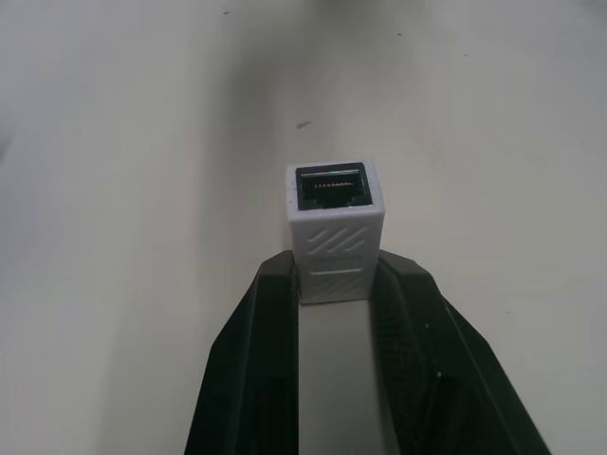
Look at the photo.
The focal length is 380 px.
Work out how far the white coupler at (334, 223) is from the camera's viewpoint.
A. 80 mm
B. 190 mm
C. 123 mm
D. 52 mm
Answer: A. 80 mm
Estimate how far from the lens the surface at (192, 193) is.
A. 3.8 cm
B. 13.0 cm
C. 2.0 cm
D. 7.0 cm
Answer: B. 13.0 cm
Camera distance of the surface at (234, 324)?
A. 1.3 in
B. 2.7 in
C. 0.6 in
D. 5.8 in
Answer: B. 2.7 in
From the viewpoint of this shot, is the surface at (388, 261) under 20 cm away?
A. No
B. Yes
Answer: B. Yes
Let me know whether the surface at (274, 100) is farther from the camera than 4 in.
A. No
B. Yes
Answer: B. Yes
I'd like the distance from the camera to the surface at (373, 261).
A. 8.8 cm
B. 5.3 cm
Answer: A. 8.8 cm
